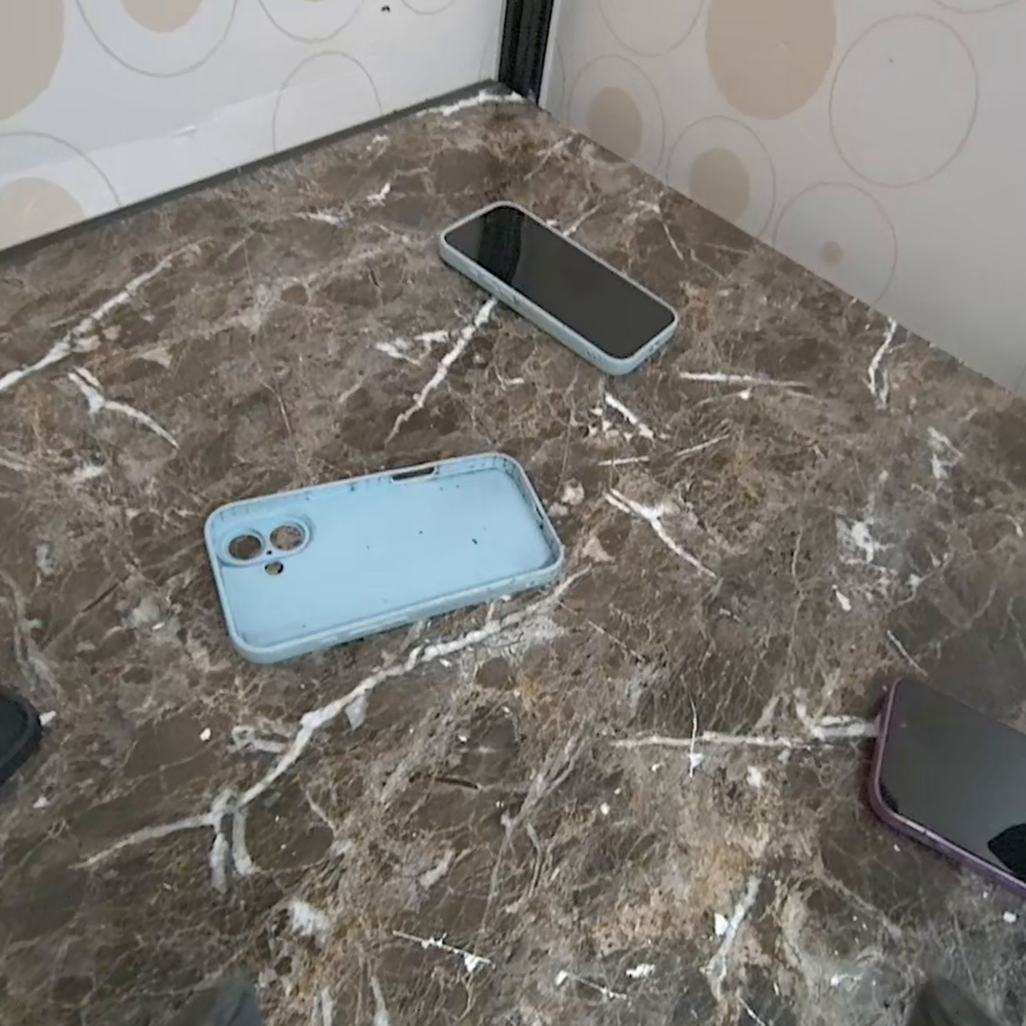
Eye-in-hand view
Question: Which vertical rule-of-thirds line is the light blue phone case @ column 337, row 560 nearer to: left or right?
Answer: left

Question: Gust hitting the light blue phone case @ column 337, row 560 on its centre-facing side: would it move left or right in the photo?
Answer: left

